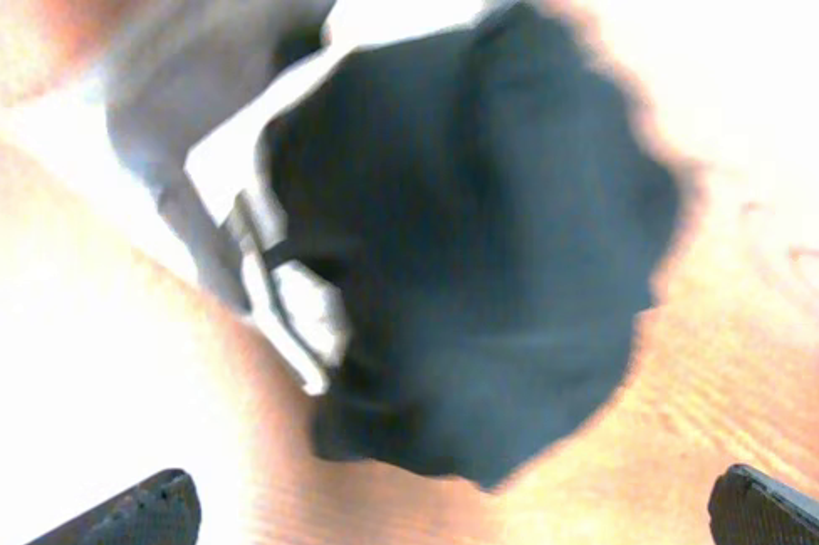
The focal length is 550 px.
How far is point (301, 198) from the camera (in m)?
0.206
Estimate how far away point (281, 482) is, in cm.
32.5
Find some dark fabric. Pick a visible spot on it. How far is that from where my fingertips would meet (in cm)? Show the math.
Where the fingertips would meet: pixel (451, 494), depth ≈ 9.5 cm
Dark fabric: pixel (477, 195), depth ≈ 18.5 cm
Ahead = object depth − fingertip depth = 18.5 − 9.5 = 9.0 cm
Right of the fingertips ≈ 0.8 cm
Down from the fingertips ≈ -7.0 cm
Total distance = √(ahead² + right² + down²) = √(9.0² + 0.8² + (-7.0)²) = 11.4 cm
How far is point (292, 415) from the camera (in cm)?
32.9
